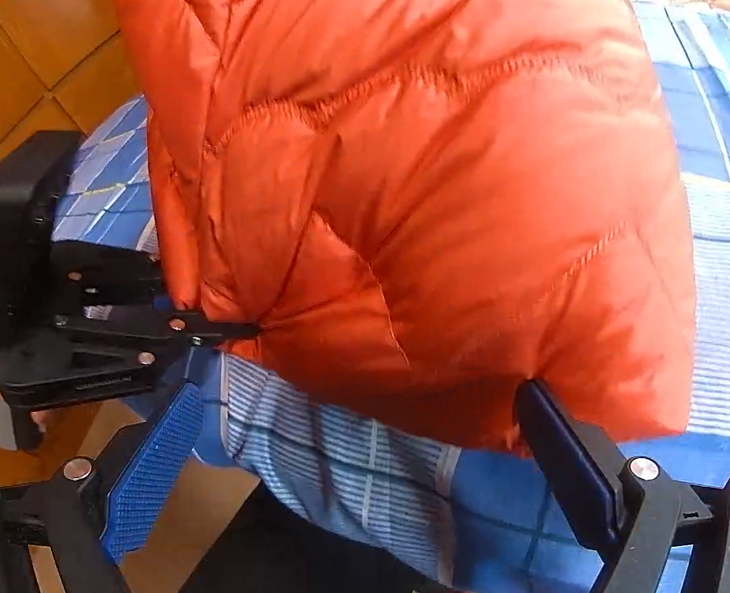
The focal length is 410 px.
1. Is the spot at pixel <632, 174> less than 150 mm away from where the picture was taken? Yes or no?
Yes.
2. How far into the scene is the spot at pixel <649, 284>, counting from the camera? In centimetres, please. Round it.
11 cm.
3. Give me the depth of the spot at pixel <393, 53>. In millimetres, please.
127 mm.
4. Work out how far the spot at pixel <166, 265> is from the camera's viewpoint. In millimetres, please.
186 mm.
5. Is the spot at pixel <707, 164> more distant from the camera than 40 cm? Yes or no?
No.
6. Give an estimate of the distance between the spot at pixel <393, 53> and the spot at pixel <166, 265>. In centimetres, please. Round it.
14 cm.
